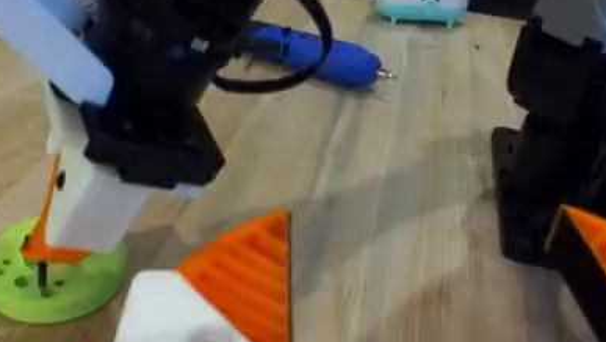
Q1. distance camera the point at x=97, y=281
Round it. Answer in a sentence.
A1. I'd say 0.34 m.

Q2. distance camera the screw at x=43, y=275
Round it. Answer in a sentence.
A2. I'd say 0.33 m.

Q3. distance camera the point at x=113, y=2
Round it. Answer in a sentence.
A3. I'd say 0.24 m.

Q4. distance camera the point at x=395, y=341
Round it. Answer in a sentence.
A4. I'd say 0.36 m.

